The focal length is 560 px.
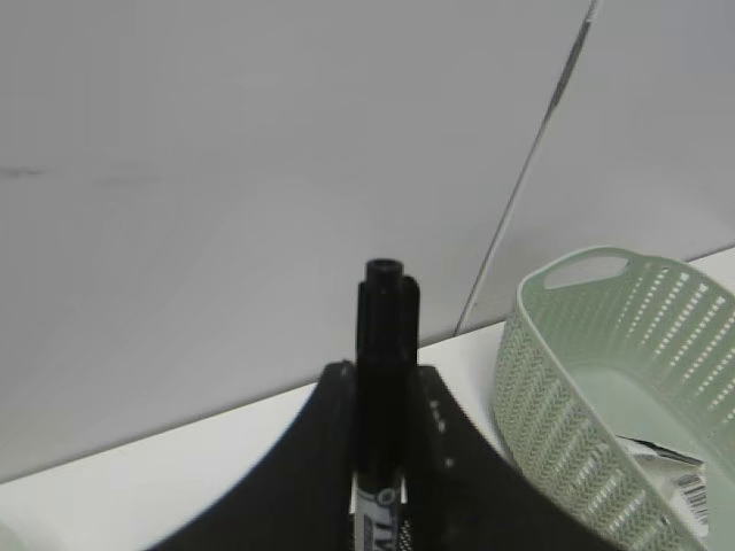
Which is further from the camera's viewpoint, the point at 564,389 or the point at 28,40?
the point at 564,389

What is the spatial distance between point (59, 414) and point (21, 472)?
4.1 centimetres

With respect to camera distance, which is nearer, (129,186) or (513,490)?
(513,490)

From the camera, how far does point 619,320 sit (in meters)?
0.38

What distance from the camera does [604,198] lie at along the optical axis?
379 mm

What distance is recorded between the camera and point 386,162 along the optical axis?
0.26m

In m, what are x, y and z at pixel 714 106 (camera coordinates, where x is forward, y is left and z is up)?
(0.372, -0.227, 0.097)

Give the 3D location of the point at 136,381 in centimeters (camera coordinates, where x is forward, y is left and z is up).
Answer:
(26.6, 10.8, -5.9)

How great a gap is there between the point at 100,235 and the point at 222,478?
0.468 ft

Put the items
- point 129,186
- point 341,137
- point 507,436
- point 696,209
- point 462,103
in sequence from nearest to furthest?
1. point 129,186
2. point 341,137
3. point 462,103
4. point 507,436
5. point 696,209

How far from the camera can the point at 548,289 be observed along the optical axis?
329 millimetres

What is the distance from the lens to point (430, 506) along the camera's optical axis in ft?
0.26

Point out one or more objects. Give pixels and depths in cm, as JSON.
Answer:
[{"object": "black pen", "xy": [385, 323], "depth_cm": 10.9}]

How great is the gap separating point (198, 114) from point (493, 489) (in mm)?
165

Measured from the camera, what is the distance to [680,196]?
17.08 inches

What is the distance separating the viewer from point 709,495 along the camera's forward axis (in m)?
0.33

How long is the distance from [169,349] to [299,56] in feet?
0.48

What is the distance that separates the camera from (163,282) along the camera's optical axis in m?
0.24
